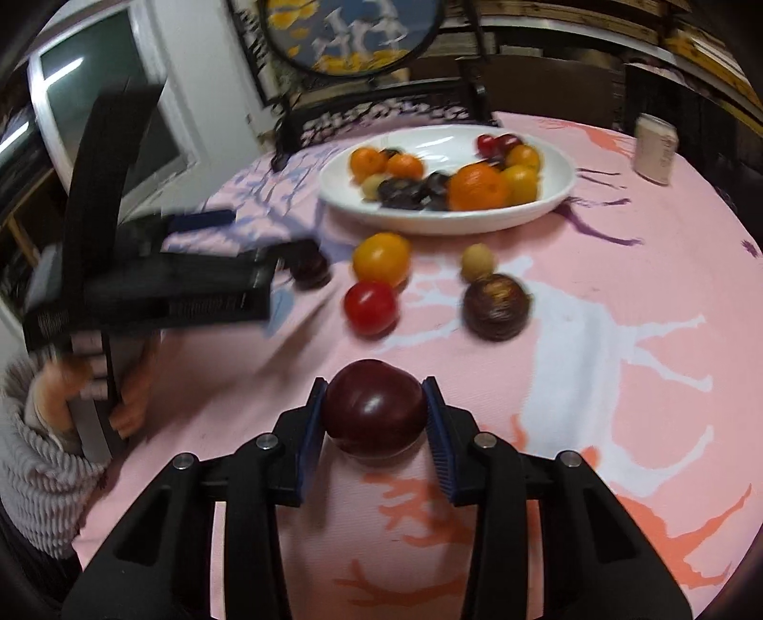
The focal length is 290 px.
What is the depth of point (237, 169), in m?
1.184
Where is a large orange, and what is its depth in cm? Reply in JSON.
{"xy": [478, 186], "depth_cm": 17.6}
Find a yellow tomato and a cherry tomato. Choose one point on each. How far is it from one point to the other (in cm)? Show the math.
Yellow tomato: pixel (382, 257), depth ≈ 17.5 cm
Cherry tomato: pixel (372, 311), depth ≈ 15.6 cm
Difference across the image ≈ 3.3 cm
Depth difference = 17.5 − 15.6 = 1.9 cm
Straight-line distance = √(difference across the image² + depth difference²) = √(3.3² + 1.9²) = 3.8 cm
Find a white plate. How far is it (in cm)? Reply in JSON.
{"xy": [443, 147], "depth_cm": 33.0}
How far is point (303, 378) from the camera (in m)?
0.159
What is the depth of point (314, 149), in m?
0.472
